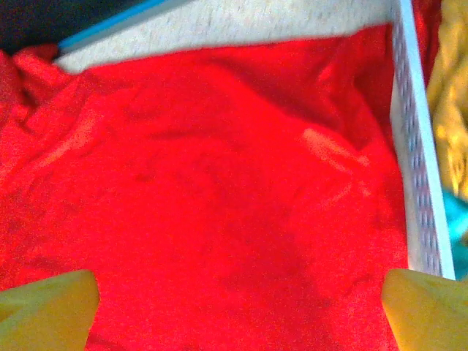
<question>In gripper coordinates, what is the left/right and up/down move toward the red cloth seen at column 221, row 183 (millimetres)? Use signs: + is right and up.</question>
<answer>(-16, -63)</answer>
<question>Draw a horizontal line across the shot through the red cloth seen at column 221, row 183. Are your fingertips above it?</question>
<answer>no</answer>
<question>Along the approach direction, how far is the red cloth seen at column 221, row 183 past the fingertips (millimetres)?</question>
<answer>194</answer>
